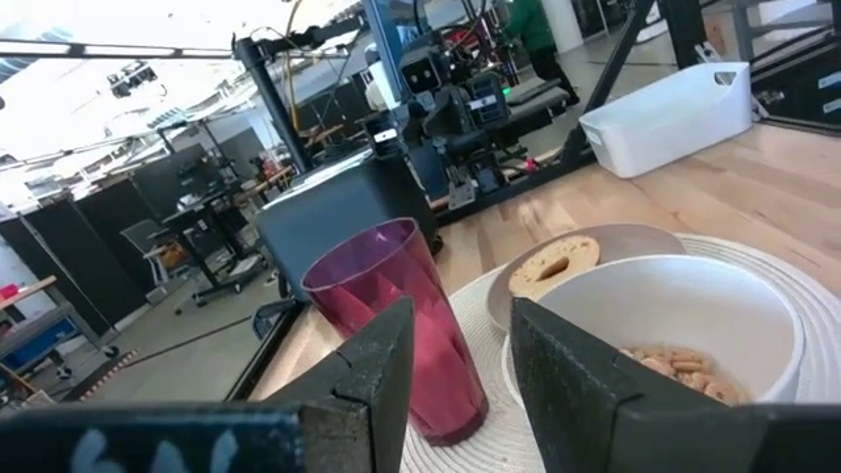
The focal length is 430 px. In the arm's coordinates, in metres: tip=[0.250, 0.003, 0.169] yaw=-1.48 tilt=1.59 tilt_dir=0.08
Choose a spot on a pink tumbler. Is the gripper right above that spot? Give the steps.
Pink tumbler: at (377, 268)
Where the gripper would land: below the picture
Error right in the picture ≈ -0.054 m
Error up in the picture ≈ 0.138 m
Picture right, in the arm's axes = (cos(yaw), sin(yaw)) = (cos(-1.48), sin(-1.48)) = (0.091, -0.996)
Picture up, in the arm's axes = (-sin(yaw), cos(yaw)) = (0.996, 0.091)
Move = error right · picture right + error up · picture up = -0.054 · (0.091, -0.996) + 0.138 · (0.996, 0.091) = (0.133, 0.066) m
Target = tip + move = (0.250, 0.003) + (0.133, 0.066) = (0.383, 0.069) m
Distance to move = √(0.133² + 0.066²) = 0.148 m
Lined up (within 0.02 m)? 0.148 ≥ 0.02, so no
